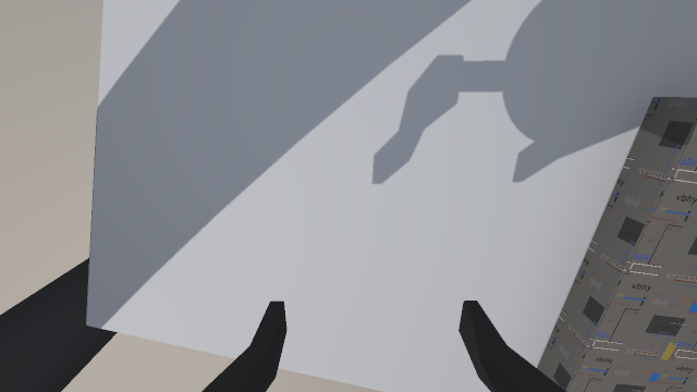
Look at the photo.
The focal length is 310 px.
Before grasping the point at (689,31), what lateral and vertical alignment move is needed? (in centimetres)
right: 17.3 cm; up: 11.8 cm
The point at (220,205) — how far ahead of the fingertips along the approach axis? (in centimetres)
approximately 7.4 cm
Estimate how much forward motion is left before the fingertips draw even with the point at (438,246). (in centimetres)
approximately 7.4 cm
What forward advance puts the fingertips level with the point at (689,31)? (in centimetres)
approximately 8.4 cm
